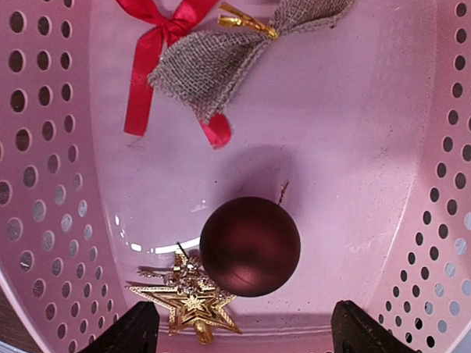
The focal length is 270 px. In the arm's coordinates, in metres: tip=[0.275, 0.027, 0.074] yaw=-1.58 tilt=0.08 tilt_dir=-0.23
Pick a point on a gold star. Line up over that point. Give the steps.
Gold star: pixel (188, 298)
Going straight down, the gripper lands at: (243, 285)
Gap right in the image ≈ -0.037 m
Gap up in the image ≈ -0.047 m
Image right, in the arm's axes = (cos(yaw), sin(yaw)) = (cos(-1.58), sin(-1.58)) = (-0.009, -1.000)
Image up, in the arm's axes = (-sin(yaw), cos(yaw)) = (1.000, -0.009)
Move = gap right × image right + gap up × image up = -0.037 × (-0.009, -1.000) + (-0.047) × (1.000, -0.009) = (-0.047, 0.037) m
Target = tip + move = (0.275, 0.027) + (-0.047, 0.037) = (0.228, 0.064) m
Distance to move = √((-0.047)² + 0.037²) = 0.060 m
Lined up already (within 0.02 m)? 0.060 ≥ 0.02, so no
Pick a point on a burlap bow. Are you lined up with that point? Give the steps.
Burlap bow: pixel (221, 58)
Going straight down, the gripper lands at: (243, 285)
Gap right in the image ≈ -0.007 m
Gap up in the image ≈ 0.096 m
Image right, in the arm's axes = (cos(yaw), sin(yaw)) = (cos(-1.58), sin(-1.58)) = (-0.009, -1.000)
Image up, in the arm's axes = (-sin(yaw), cos(yaw)) = (1.000, -0.009)
Move = gap right × image right + gap up × image up = -0.007 × (-0.009, -1.000) + 0.096 × (1.000, -0.009) = (0.096, 0.006) m
Target = tip + move = (0.275, 0.027) + (0.096, 0.006) = (0.371, 0.033) m
Distance to move = √(0.096² + 0.006²) = 0.096 m
Lined up (within 0.02 m)? 0.096 ≥ 0.02, so no
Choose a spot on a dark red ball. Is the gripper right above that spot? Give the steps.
Dark red ball: pixel (250, 246)
Going straight down, the gripper lands at: (243, 285)
Gap right in the image ≈ 0.004 m
Gap up in the image ≈ 0.020 m
Image right, in the arm's axes = (cos(yaw), sin(yaw)) = (cos(-1.58), sin(-1.58)) = (-0.009, -1.000)
Image up, in the arm's axes = (-sin(yaw), cos(yaw)) = (1.000, -0.009)
Move = gap right × image right + gap up × image up = 0.004 × (-0.009, -1.000) + 0.020 × (1.000, -0.009) = (0.020, -0.004) m
Target = tip + move = (0.275, 0.027) + (0.020, -0.004) = (0.295, 0.023) m
Distance to move = √(0.020² + (-0.004)²) = 0.02040 m
Lined up (within 0.02 m)? 0.02040 ≥ 0.02, so no
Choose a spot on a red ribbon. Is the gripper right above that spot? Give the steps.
Red ribbon: pixel (152, 51)
Going straight down, the gripper lands at: (243, 285)
Gap right in the image ≈ -0.040 m
Gap up in the image ≈ 0.103 m
Image right, in the arm's axes = (cos(yaw), sin(yaw)) = (cos(-1.58), sin(-1.58)) = (-0.009, -1.000)
Image up, in the arm's axes = (-sin(yaw), cos(yaw)) = (1.000, -0.009)
Move = gap right × image right + gap up × image up = -0.040 × (-0.009, -1.000) + 0.103 × (1.000, -0.009) = (0.103, 0.039) m
Target = tip + move = (0.275, 0.027) + (0.103, 0.039) = (0.378, 0.066) m
Distance to move = √(0.103² + 0.039²) = 0.110 m
Lined up (within 0.02 m)? 0.110 ≥ 0.02, so no
